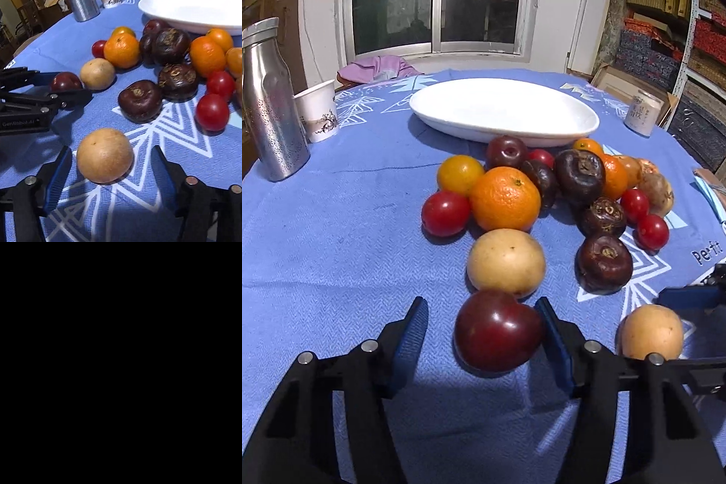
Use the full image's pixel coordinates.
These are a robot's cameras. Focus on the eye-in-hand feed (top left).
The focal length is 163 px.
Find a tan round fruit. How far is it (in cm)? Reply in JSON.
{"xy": [105, 155], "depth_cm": 11.0}
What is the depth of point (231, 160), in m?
0.098
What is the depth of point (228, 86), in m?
0.117
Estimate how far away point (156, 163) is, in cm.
10.3
